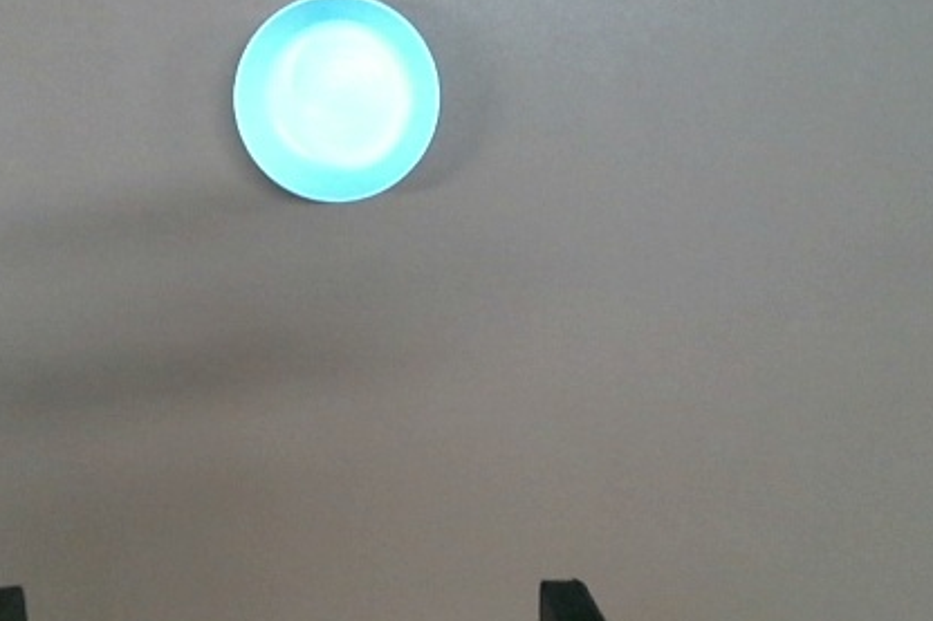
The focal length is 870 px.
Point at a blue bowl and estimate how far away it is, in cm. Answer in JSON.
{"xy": [339, 88], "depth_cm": 54.2}
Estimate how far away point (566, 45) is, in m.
0.535
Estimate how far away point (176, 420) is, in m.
0.602
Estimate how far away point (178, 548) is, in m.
0.624
